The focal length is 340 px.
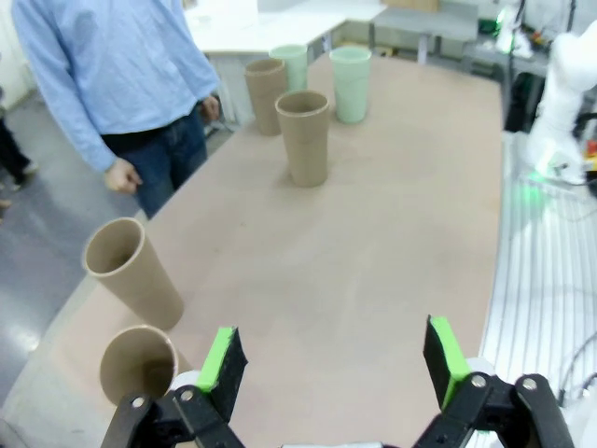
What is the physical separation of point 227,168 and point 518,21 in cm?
187.2

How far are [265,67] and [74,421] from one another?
75.9 centimetres

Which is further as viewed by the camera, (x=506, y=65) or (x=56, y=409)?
(x=506, y=65)

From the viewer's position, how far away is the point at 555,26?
188.8 cm

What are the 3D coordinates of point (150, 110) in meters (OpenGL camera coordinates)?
(-0.376, 0.302, -0.765)

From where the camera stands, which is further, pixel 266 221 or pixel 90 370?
pixel 266 221

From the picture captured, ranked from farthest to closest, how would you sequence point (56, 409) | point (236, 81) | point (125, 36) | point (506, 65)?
point (236, 81) → point (506, 65) → point (125, 36) → point (56, 409)

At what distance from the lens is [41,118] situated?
11.208 ft

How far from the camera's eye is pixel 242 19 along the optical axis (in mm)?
1423

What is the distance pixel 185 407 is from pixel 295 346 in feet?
1.19

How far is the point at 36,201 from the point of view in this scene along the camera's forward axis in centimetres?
221.7

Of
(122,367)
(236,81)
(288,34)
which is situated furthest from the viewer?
(236,81)

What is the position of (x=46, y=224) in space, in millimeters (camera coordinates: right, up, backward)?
(-1864, 43, -2009)

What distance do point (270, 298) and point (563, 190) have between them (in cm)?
86.1

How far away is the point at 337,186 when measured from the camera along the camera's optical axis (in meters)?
0.62

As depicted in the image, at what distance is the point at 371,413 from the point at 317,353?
0.352ft

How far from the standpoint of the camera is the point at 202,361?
427 mm

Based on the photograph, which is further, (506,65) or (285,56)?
(506,65)

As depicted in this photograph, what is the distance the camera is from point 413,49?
3392 mm

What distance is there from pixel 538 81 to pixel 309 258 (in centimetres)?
203.4

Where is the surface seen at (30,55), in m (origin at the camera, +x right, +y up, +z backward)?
(-0.587, 0.381, -0.495)

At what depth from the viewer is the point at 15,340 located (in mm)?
1421

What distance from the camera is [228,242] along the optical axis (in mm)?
560
